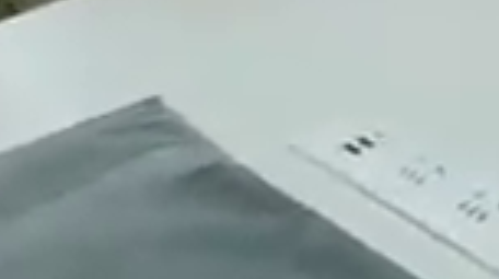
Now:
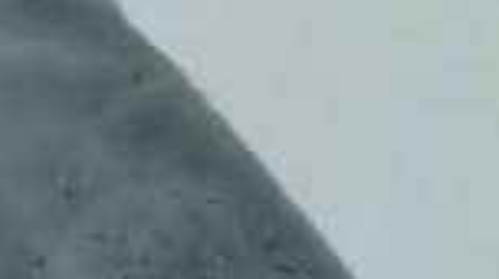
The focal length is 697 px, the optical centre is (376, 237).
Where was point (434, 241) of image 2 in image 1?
out of view
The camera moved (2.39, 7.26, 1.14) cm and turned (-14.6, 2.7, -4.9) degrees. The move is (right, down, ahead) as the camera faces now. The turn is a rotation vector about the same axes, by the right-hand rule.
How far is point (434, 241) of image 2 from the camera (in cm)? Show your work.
Same point in image 1: out of view, so can't triangulate
Depth ~ 17.0 cm
